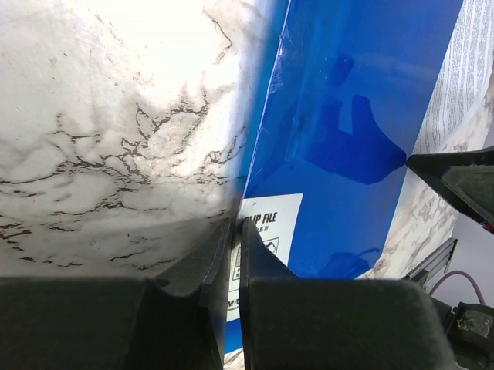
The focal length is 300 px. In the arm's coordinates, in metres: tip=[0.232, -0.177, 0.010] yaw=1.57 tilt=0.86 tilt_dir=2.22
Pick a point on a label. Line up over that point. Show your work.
Label: at (273, 213)
Where the gripper would land: (227, 222)
Offset right in the image: about 0.031 m
Offset up in the image: about -0.005 m, after correcting for the viewing angle (in raw pixels, the point is above the landing spot)
Image right, in the arm's axes = (cos(yaw), sin(yaw)) = (cos(1.57), sin(1.57)) = (0.001, 1.000)
Image up, in the arm's axes = (-sin(yaw), cos(yaw)) = (-1.000, 0.001)
Move = offset right * image right + offset up * image up = 0.031 * (0.001, 1.000) + (-0.005) * (-1.000, 0.001) = (0.005, 0.031) m
Goal = tip + move = (0.232, -0.177) + (0.005, 0.031) = (0.237, -0.146) m
Length of the move = sqrt(0.005^2 + 0.031^2) = 0.031 m
Lined up to begin with (within 0.02 m)? 0.031 >= 0.02, so no
